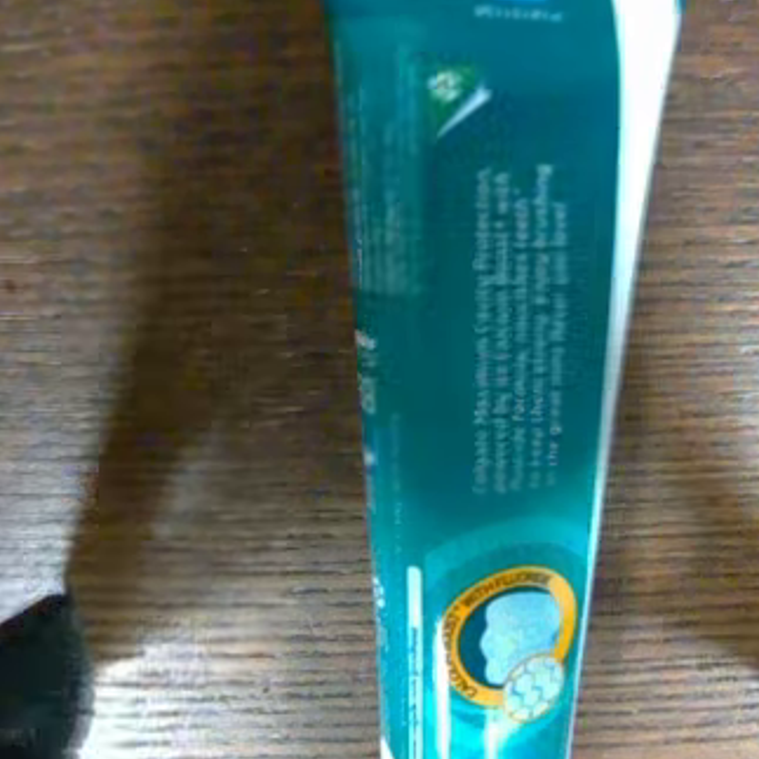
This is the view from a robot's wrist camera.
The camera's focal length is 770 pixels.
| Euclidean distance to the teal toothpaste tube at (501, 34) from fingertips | 0.069 meters |
